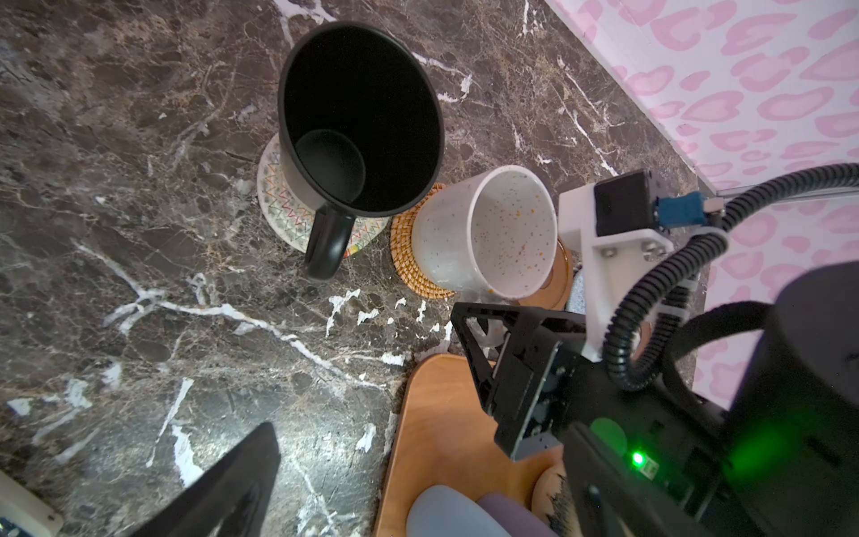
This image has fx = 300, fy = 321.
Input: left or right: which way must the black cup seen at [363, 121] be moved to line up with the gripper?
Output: Right.
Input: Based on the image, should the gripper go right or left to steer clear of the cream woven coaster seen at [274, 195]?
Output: Right.
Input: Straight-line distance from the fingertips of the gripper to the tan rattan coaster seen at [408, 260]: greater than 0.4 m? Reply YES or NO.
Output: NO.
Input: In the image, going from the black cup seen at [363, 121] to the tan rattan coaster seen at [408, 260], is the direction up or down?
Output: Down.
